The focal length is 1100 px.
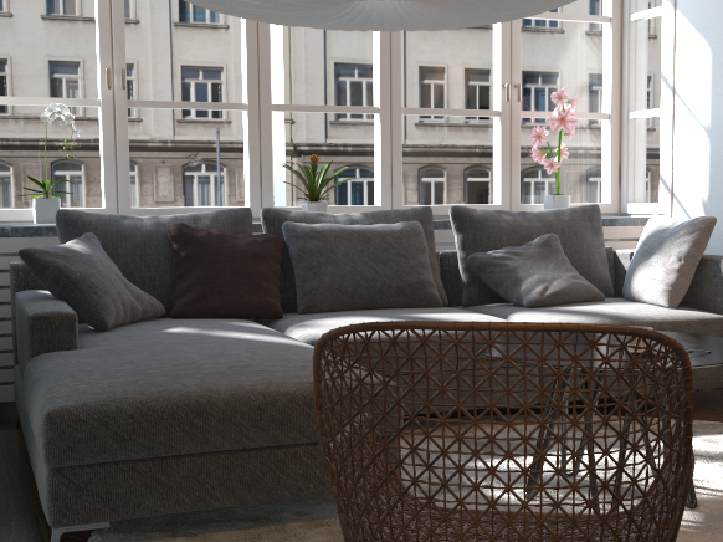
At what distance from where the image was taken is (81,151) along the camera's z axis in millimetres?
59040

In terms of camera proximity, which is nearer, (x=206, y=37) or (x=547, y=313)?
(x=547, y=313)

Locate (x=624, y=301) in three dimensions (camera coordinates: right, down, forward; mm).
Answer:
(1210, 140, 4995)

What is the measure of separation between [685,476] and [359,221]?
3.22m

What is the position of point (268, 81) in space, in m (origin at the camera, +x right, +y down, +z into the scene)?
(-0.45, -0.93, 5.46)

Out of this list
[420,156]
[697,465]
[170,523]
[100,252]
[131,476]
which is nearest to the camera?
[131,476]

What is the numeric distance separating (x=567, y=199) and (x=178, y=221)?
2.16m

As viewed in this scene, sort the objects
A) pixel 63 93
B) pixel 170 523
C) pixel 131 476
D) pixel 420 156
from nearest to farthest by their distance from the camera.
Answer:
pixel 131 476 → pixel 170 523 → pixel 420 156 → pixel 63 93

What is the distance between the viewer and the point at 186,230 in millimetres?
4656

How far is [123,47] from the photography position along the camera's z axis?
5.22 meters

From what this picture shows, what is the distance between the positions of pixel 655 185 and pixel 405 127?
12.8 m

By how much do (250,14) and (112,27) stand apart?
217 centimetres

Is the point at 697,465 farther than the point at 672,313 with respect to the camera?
No

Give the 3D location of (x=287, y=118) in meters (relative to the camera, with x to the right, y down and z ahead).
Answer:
(-3.69, -7.65, 56.02)

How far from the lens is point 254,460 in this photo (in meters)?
2.96

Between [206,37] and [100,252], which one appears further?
[206,37]

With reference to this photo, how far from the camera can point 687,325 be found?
4.56m

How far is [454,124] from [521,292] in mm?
50603

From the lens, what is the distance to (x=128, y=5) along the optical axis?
58.6 metres

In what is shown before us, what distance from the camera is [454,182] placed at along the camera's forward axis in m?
54.8

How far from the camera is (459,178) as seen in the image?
180ft

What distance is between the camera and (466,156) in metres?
54.7

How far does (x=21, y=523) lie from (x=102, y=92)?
255cm
